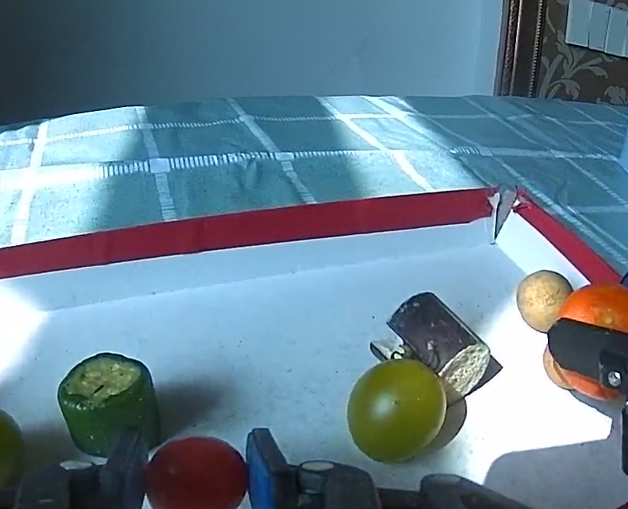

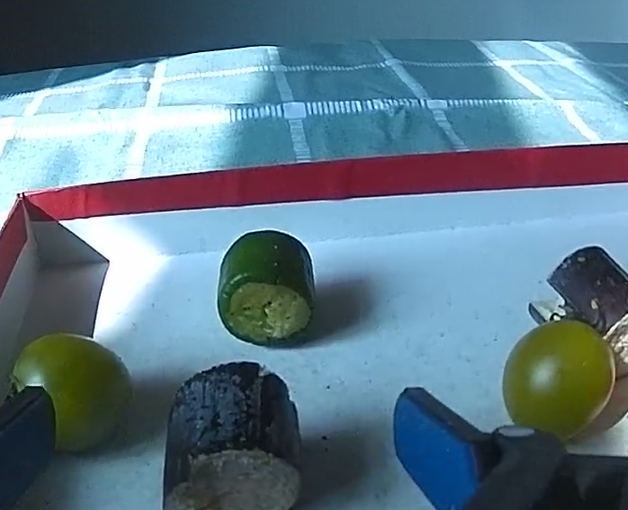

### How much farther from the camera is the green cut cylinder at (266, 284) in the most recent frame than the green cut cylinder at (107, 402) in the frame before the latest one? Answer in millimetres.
45

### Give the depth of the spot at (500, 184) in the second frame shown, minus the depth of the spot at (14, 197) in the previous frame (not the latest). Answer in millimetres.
-61

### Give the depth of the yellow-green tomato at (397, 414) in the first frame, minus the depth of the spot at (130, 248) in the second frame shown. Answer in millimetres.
-85

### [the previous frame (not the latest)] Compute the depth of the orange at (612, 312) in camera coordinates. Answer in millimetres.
196

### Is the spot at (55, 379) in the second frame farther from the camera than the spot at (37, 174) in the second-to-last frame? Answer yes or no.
no

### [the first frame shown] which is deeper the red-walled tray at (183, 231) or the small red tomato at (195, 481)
red-walled tray

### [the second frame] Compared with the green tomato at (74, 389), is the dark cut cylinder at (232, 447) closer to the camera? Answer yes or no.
yes

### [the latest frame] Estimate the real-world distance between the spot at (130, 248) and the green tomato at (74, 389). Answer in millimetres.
104

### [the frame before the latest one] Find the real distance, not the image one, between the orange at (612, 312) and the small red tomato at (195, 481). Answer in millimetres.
160

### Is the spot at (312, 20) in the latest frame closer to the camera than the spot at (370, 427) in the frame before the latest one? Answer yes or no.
no

